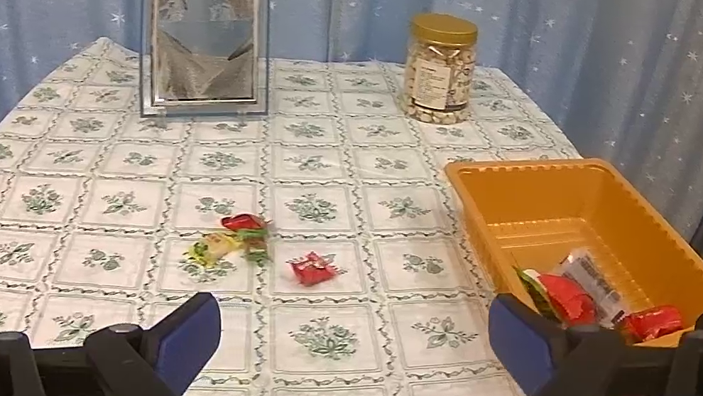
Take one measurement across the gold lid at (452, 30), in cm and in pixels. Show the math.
Real span ≈ 9.4 cm
Edge pixels: (410, 24), (477, 34)
Span in the image = √((477 − 410)² + (34 − 24)²) = 68 px
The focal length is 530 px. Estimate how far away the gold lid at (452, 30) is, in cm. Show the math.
Distance = focal length × real span ÷ span in the image = 530 × 9.4 ÷ 68 = 73.3 cm
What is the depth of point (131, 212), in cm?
51.3
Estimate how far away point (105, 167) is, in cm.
57.3
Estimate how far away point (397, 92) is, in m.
0.832
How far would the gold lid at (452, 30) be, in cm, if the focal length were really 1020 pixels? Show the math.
Distance = focal length × real span ÷ span in the image = 1020 × 9.4 ÷ 68 = 141.0 cm
